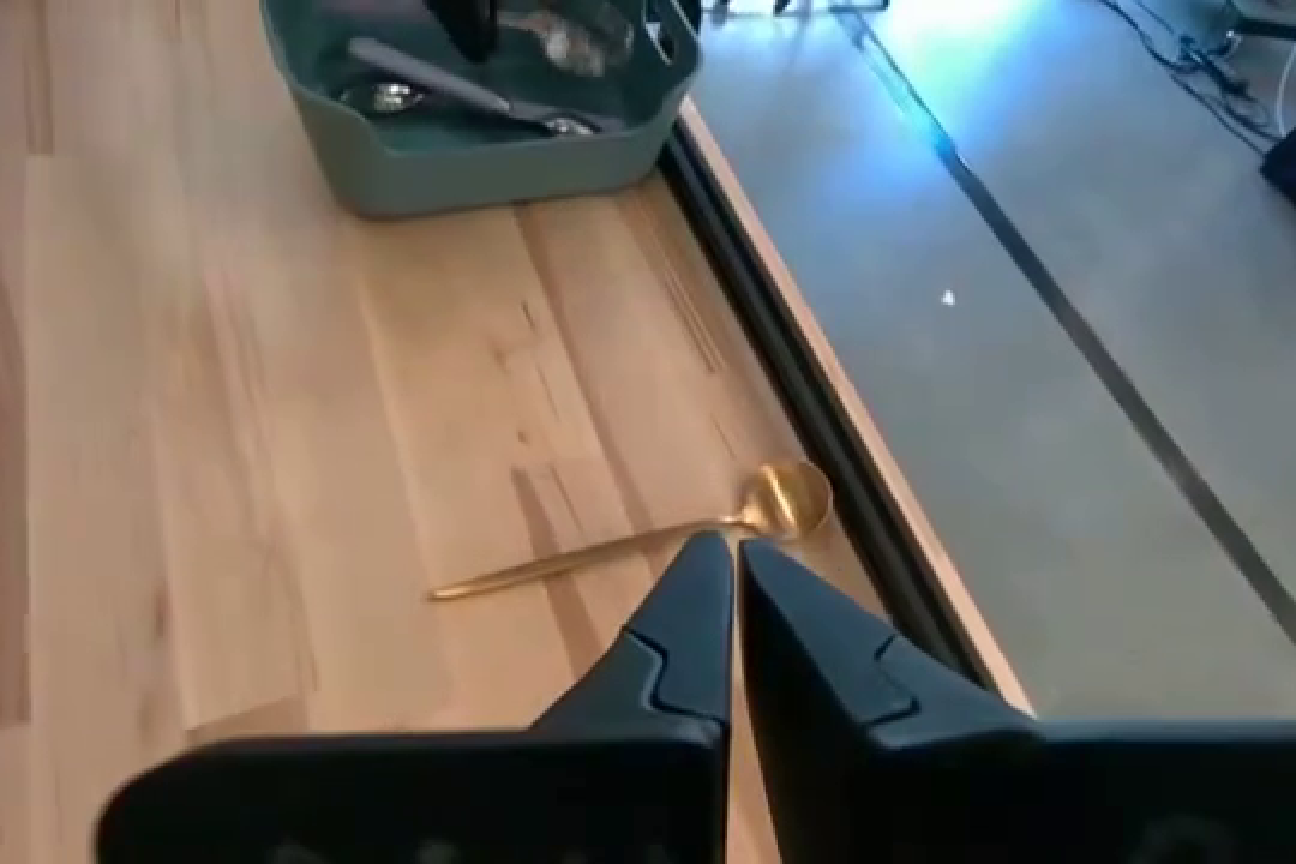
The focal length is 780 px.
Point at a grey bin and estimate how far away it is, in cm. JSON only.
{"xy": [414, 164], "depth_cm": 36.7}
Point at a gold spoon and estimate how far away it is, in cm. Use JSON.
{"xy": [788, 493], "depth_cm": 35.6}
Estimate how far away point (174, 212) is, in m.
0.377
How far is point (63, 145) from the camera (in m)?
0.383
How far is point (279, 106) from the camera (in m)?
0.428
